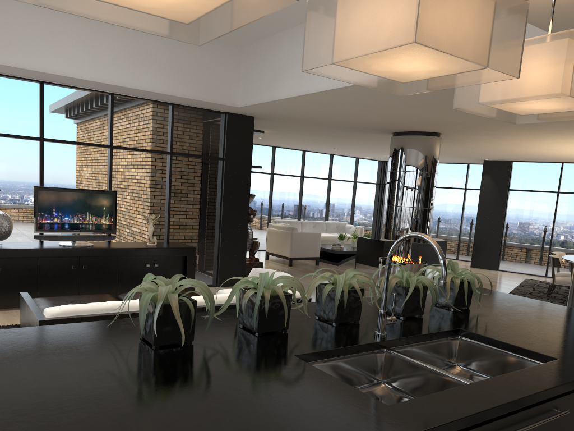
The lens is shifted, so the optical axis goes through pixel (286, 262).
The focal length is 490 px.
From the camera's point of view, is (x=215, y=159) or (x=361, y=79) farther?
(x=215, y=159)

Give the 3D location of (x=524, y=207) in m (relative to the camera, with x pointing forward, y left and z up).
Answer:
(12.12, -5.81, 1.35)

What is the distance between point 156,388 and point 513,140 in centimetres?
868

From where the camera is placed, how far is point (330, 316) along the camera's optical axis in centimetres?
206

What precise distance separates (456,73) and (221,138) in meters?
6.23

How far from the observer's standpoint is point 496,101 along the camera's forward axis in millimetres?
2177

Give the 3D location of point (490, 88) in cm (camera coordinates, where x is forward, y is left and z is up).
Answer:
(220, -91, 78)

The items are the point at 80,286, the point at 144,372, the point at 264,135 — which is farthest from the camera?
the point at 264,135

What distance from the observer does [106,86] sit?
20.4ft

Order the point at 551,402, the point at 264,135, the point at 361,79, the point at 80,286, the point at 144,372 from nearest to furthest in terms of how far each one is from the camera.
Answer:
1. the point at 144,372
2. the point at 551,402
3. the point at 361,79
4. the point at 80,286
5. the point at 264,135

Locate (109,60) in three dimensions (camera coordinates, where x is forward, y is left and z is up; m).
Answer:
(5.99, 2.15, 2.44)

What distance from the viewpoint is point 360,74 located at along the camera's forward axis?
2000mm

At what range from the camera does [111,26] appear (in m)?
5.95

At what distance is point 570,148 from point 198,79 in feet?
22.4

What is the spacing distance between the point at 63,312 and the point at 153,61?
4.35 metres

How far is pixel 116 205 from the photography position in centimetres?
647

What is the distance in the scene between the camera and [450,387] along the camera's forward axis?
5.37 ft

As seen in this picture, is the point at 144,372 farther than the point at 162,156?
No

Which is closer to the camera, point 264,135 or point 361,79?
point 361,79

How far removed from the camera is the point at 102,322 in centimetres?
184

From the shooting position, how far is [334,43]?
1.69 metres

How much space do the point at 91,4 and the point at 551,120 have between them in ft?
7.22

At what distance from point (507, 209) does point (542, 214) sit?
2.62 ft
